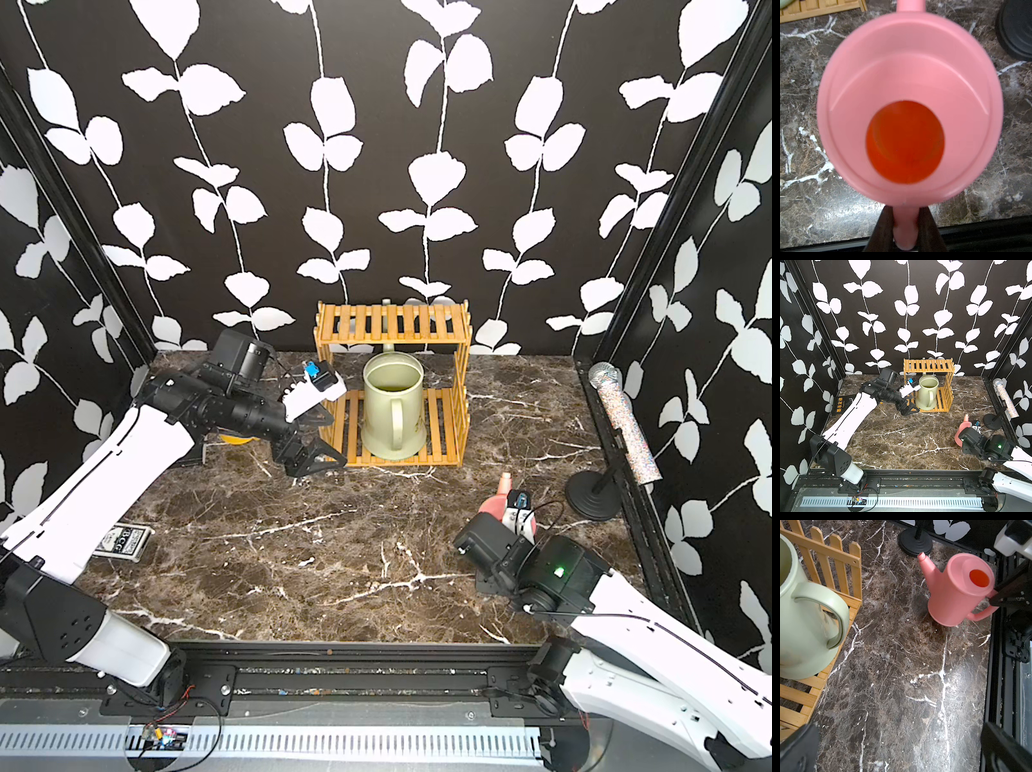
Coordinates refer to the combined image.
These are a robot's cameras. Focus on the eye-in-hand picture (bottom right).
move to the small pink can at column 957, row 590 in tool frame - right 10.3cm, then up 1.8cm, then forward 23.5cm
